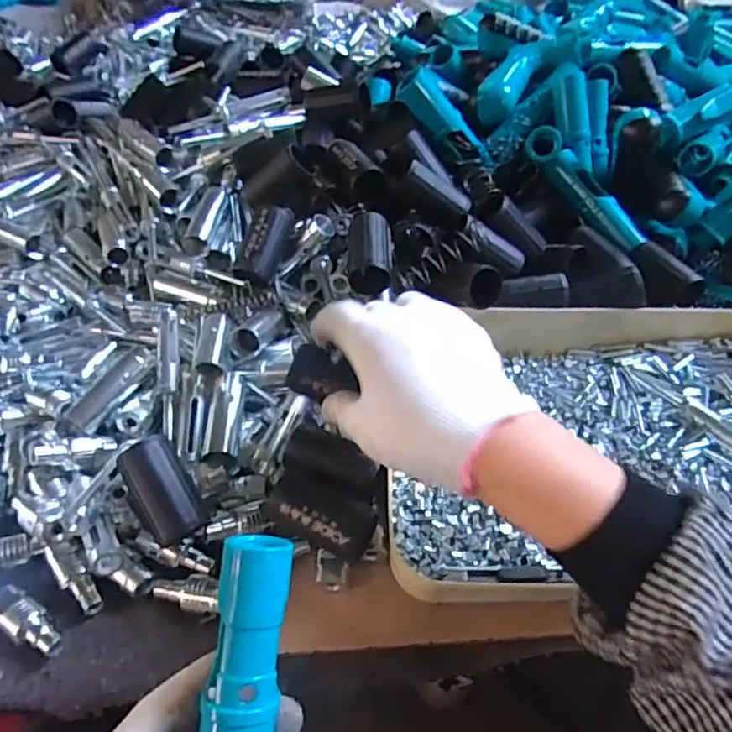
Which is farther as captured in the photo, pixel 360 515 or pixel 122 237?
pixel 122 237

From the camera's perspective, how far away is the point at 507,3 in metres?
1.101

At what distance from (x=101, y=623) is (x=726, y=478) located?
1.326 ft

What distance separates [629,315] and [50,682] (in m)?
0.464

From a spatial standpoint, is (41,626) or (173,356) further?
(173,356)

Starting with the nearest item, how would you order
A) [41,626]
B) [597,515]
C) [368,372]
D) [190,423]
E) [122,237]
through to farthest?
[597,515]
[368,372]
[41,626]
[190,423]
[122,237]

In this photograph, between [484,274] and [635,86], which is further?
[635,86]

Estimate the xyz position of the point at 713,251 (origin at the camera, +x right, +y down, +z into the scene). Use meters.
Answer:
(0.316, -0.104, 0.539)

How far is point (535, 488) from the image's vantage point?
27.1 centimetres

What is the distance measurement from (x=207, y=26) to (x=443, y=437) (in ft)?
2.913

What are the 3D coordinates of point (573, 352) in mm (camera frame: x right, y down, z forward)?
(174, -11, 496)

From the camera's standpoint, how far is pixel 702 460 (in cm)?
40.7

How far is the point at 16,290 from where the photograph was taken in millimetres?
524

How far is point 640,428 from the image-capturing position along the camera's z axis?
0.430 metres

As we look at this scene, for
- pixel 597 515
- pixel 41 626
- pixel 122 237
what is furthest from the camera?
pixel 122 237

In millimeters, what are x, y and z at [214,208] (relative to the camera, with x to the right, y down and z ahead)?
(-135, -140, 527)

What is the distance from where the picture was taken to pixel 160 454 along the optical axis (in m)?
0.349

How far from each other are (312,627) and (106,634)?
120mm

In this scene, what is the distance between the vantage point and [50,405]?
411mm

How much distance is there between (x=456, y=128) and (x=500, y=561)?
38.9 cm

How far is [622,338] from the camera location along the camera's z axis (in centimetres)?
48.5

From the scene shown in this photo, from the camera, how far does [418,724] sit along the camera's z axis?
0.828 m

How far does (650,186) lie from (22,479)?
56.5 centimetres
